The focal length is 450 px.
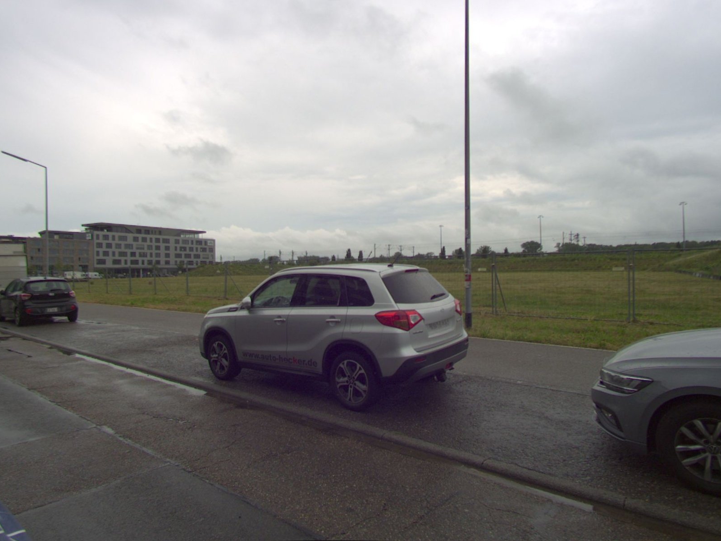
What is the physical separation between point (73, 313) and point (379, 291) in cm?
1370

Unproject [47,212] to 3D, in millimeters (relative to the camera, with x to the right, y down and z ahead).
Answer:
(-20246, -3630, 28043)

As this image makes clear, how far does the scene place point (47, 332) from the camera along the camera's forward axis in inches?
451

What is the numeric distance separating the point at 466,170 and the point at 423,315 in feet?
20.2

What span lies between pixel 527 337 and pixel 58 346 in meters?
10.1

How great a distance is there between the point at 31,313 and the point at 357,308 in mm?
13193

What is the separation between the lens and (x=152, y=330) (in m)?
11.6

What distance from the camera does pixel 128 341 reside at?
977 centimetres

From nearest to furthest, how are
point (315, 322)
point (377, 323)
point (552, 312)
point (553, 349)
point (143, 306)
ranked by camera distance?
1. point (377, 323)
2. point (315, 322)
3. point (553, 349)
4. point (552, 312)
5. point (143, 306)

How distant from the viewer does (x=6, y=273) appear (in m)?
18.0

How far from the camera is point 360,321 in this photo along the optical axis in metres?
4.95

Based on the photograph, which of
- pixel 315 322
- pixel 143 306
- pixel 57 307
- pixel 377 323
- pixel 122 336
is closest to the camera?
pixel 377 323

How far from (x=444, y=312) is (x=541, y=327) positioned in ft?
19.9

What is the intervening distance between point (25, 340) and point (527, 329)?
11.5m

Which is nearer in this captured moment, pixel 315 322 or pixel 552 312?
pixel 315 322

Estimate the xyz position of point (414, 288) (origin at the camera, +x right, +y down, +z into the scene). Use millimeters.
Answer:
(582, 193, 4889)

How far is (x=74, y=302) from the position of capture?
14358mm

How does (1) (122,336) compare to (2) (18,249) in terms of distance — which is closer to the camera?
(1) (122,336)

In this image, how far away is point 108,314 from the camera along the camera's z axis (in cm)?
1548

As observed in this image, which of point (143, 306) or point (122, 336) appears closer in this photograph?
point (122, 336)

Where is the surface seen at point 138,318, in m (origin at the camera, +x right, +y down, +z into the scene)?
(-7.24, 1.51, 14.34)

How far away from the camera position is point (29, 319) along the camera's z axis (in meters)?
13.8

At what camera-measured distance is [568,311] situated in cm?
1388
